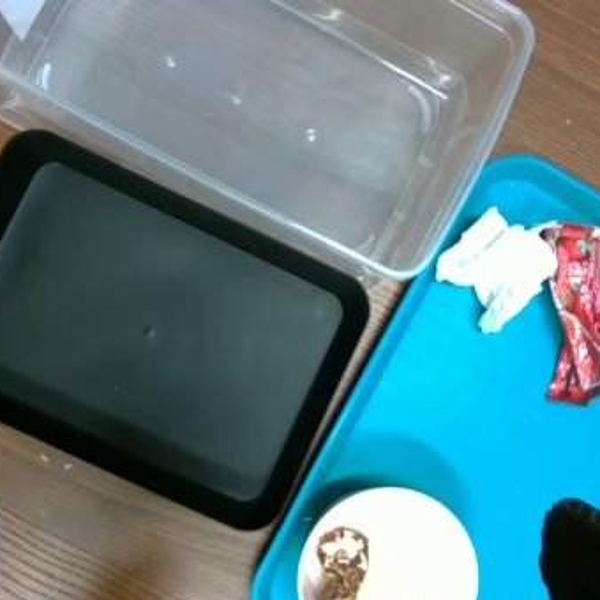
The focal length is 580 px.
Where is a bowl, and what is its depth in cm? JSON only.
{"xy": [394, 562], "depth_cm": 40.4}
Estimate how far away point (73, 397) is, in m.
0.407
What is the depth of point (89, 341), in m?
0.410
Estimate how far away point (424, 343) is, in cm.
43.1
